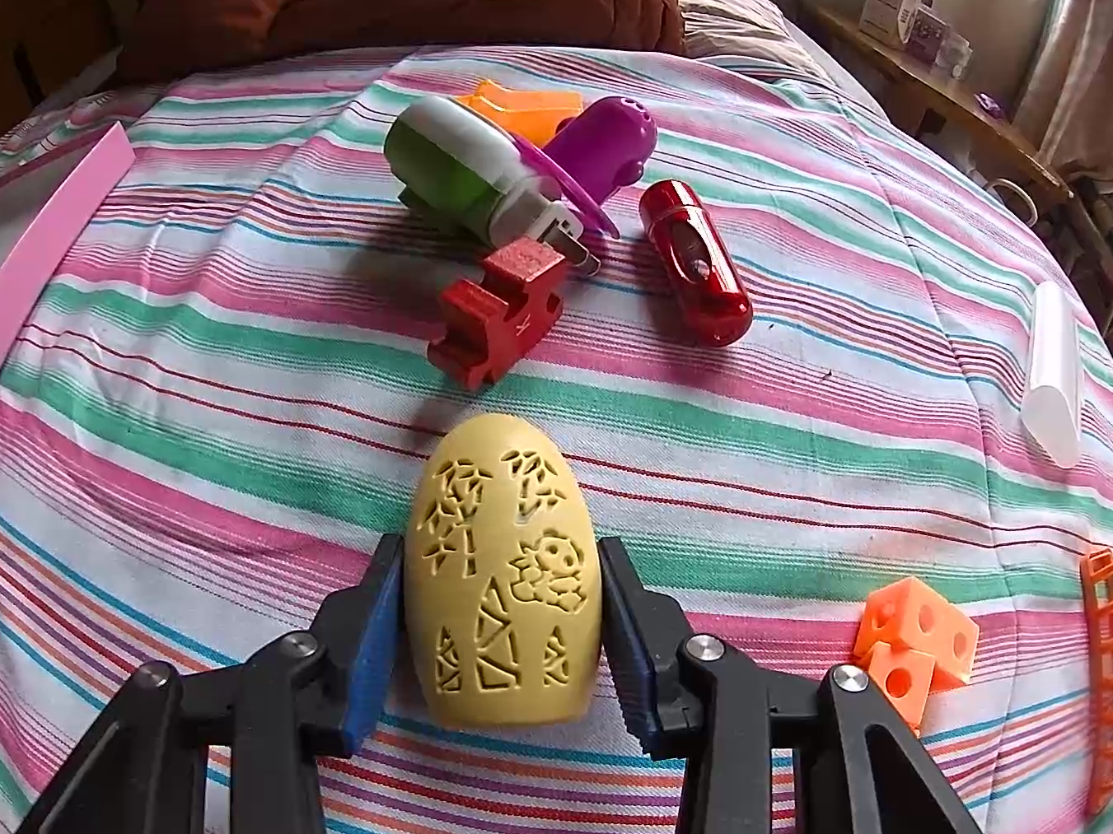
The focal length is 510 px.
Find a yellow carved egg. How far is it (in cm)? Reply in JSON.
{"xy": [502, 583], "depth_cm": 9.6}
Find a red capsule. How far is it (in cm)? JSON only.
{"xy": [699, 270], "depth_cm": 15.4}
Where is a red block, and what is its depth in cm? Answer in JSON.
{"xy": [494, 319], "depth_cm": 12.8}
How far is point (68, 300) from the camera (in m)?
0.166
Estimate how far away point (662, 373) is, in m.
0.155
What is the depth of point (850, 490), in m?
0.133
